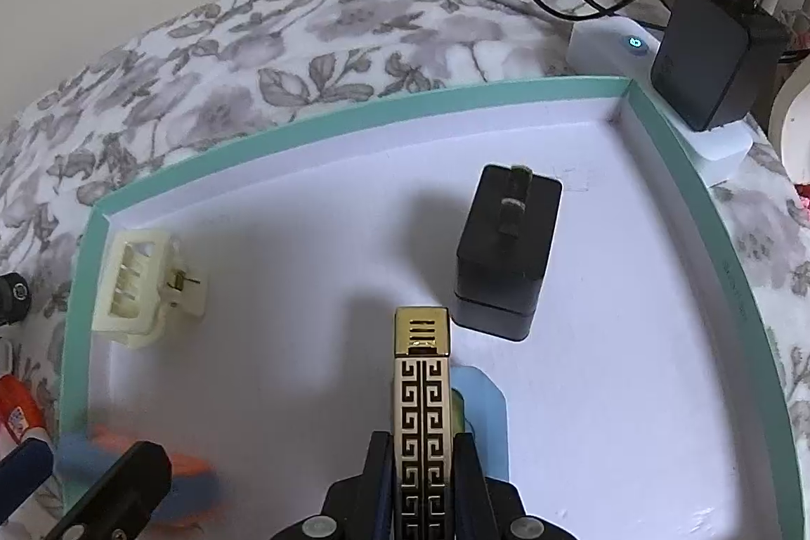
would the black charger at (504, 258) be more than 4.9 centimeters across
No.

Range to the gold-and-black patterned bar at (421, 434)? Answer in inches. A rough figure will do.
About 4 inches.

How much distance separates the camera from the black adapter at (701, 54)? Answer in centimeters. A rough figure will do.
About 13 centimeters.

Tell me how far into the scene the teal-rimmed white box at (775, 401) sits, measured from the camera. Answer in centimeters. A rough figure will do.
About 12 centimeters.

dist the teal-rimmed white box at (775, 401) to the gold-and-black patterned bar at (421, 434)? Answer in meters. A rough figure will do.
About 0.14 meters.

